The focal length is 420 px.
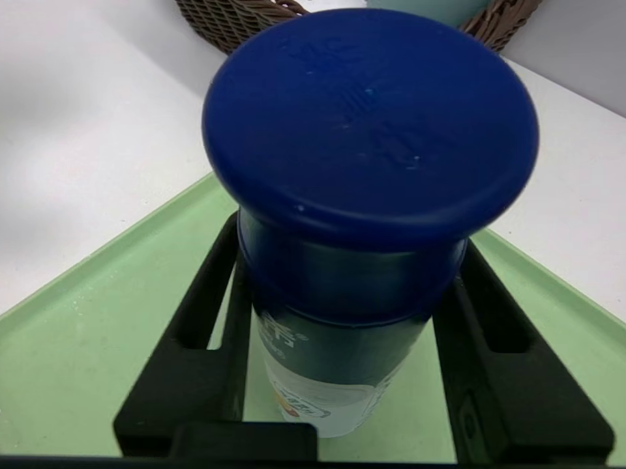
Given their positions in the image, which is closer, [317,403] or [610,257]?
[317,403]

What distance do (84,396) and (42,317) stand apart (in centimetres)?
5.6

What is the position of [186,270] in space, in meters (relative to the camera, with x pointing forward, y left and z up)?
(0.246, 0.075, -0.021)

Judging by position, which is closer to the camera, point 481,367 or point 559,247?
point 481,367

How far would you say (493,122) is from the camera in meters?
0.073

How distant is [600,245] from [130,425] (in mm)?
281

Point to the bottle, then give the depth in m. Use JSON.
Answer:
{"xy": [368, 131], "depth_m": 0.072}

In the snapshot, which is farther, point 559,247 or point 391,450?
point 559,247

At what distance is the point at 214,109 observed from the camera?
0.075 m

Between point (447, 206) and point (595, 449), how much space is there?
4.5 centimetres

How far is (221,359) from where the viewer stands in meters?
0.082

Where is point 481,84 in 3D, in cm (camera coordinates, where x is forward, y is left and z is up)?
(7.8, -3.1, 2.8)

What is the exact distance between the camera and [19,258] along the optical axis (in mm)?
252

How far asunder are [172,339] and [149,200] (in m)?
0.212

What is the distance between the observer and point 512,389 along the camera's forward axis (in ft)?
0.247

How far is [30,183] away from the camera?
283 mm

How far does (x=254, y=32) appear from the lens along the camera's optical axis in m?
0.273

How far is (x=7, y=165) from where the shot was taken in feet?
0.958
